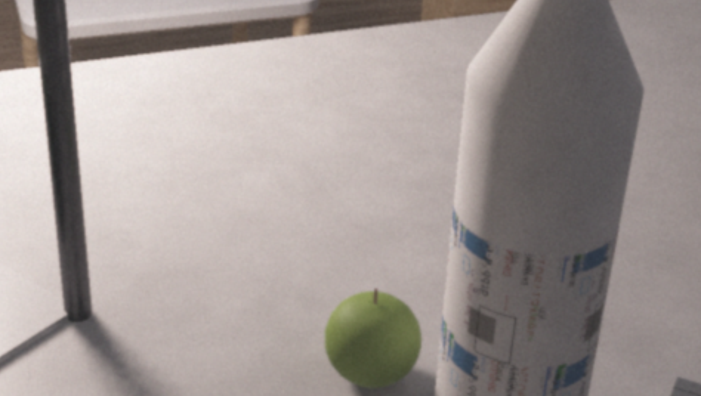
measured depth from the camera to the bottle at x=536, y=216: 0.586 m
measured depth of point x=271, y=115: 1.041 m
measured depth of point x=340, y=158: 0.982 m
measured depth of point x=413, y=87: 1.100 m
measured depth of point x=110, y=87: 1.075 m
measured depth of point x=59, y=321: 0.778 m
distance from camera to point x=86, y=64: 1.115 m
